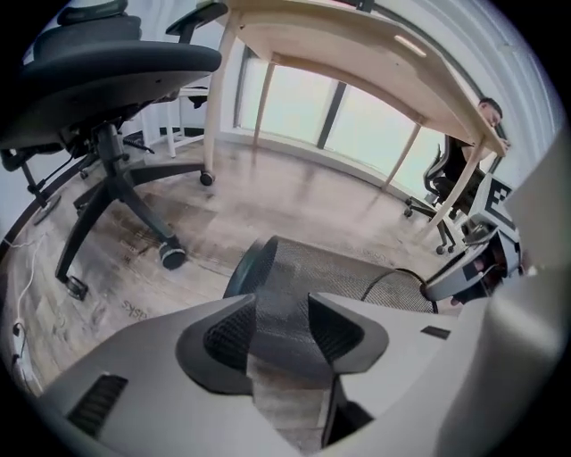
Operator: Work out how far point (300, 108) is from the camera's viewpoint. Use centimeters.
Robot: Around 106.1 cm.
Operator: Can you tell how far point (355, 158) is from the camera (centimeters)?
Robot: Somewhere near 127.7 cm.
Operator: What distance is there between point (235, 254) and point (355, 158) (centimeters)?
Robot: approx 156.4 cm
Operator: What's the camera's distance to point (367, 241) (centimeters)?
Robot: About 52.2 cm from the camera.
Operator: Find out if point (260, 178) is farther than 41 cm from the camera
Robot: Yes.
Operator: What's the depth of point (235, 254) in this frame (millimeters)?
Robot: It's 356 mm away.
